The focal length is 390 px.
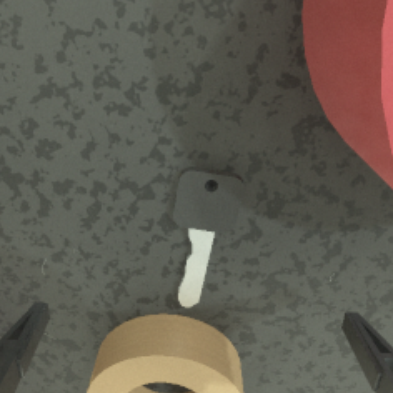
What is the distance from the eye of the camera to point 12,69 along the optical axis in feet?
0.34

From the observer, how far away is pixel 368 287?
13.8 cm

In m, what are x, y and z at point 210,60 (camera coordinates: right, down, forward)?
(0.003, -0.036, 0.104)

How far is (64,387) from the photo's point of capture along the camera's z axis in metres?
0.16

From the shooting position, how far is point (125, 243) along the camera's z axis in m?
0.13

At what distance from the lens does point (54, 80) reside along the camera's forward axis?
10.6 centimetres

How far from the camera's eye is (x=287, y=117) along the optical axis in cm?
11.1

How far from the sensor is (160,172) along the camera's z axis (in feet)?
0.39

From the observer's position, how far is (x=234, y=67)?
105 millimetres

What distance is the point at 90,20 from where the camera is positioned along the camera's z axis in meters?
0.10
